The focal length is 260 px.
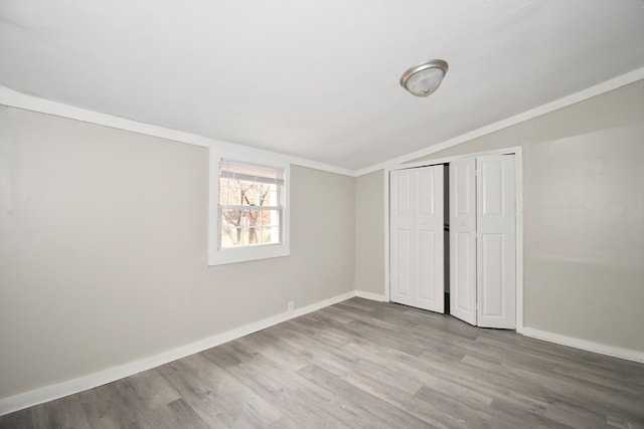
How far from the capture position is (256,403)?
1.87 metres

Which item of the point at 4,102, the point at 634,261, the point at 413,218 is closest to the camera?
the point at 4,102

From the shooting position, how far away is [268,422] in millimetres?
1684

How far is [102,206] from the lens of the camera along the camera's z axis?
6.86 feet

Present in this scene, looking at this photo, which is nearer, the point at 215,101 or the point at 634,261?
the point at 215,101

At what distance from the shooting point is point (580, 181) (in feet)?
9.00

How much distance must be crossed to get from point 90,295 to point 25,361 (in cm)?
50

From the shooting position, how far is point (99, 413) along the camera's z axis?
5.75ft

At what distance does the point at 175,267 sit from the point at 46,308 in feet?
2.82

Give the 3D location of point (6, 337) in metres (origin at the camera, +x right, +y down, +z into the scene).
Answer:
(-2.10, 0.82, 1.72)

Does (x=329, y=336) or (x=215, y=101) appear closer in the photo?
(x=215, y=101)

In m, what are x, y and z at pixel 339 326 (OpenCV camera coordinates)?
(0.22, 1.41, 3.26)

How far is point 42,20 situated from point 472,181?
12.8 ft

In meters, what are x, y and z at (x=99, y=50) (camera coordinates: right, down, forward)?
(-1.24, -0.91, 1.44)

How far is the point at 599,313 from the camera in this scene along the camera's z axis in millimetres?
2613

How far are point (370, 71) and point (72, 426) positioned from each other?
308 centimetres

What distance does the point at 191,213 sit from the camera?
259cm

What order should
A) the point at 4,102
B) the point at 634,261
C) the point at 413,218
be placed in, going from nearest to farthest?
the point at 4,102 < the point at 634,261 < the point at 413,218

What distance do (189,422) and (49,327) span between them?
125cm

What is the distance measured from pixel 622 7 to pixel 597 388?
270 centimetres

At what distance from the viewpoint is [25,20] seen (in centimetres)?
122

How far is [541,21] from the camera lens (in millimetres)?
1640

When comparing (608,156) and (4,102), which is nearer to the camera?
(4,102)
